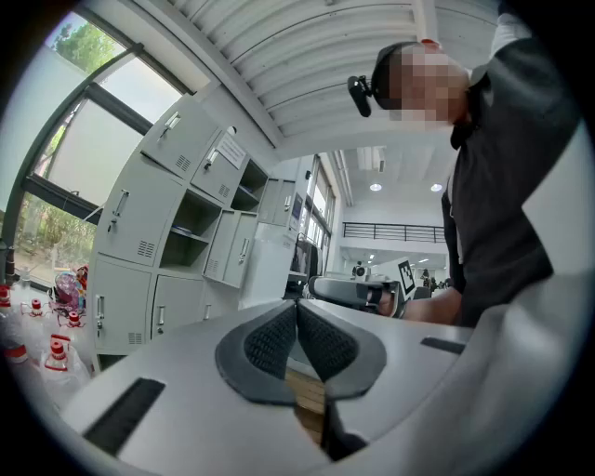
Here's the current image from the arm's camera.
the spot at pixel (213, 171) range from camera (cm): 72
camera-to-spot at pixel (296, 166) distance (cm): 251
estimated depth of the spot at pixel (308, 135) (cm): 168
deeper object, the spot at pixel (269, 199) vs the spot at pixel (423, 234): spot at pixel (423, 234)
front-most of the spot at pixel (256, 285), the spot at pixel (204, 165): spot at pixel (204, 165)
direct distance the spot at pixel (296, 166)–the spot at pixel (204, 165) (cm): 212
